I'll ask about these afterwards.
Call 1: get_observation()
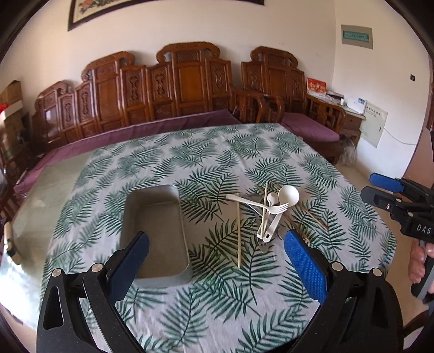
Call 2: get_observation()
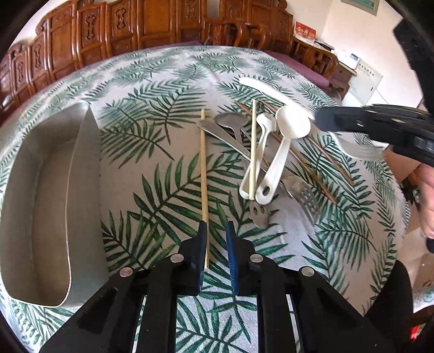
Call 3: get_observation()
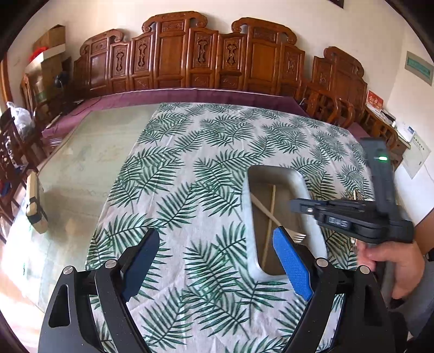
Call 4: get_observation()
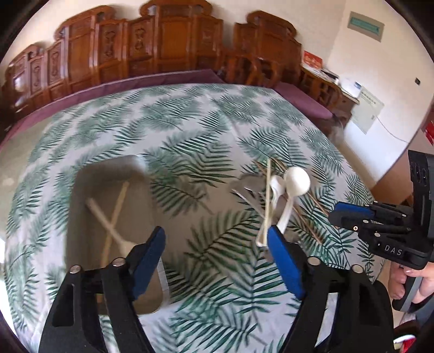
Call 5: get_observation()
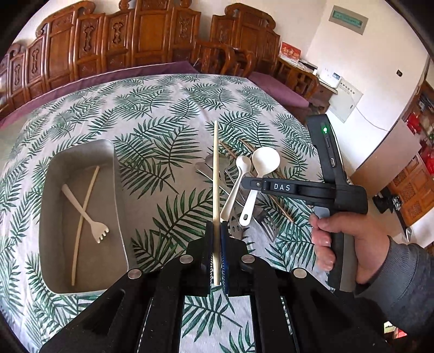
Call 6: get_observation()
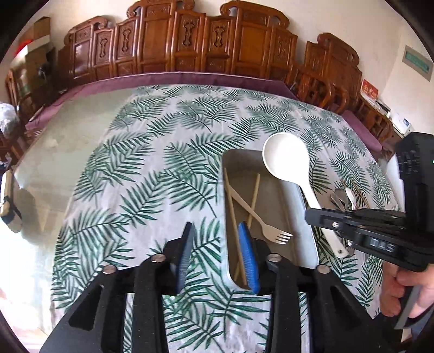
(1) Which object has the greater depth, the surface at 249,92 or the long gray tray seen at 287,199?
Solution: the surface at 249,92
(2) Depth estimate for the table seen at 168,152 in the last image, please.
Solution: 32.2 cm
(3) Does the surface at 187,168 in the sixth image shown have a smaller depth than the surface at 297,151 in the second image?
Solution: no
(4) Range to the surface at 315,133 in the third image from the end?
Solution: 47.2 cm
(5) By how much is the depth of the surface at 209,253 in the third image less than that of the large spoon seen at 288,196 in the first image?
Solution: 13.5 cm
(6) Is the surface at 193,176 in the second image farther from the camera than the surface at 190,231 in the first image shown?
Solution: no
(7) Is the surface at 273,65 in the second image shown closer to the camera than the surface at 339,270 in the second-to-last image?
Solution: no
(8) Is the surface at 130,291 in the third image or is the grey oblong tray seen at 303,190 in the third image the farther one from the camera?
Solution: the grey oblong tray seen at 303,190 in the third image
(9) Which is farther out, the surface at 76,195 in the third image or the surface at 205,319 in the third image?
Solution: the surface at 76,195 in the third image
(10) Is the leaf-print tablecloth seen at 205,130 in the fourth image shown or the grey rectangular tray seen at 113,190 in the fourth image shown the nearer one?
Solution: the grey rectangular tray
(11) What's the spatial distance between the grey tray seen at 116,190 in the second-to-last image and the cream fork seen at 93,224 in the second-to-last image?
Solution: 6.5 cm
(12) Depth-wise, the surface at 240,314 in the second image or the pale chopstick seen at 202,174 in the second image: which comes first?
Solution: the surface at 240,314 in the second image
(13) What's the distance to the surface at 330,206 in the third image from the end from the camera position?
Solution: 29.1 cm
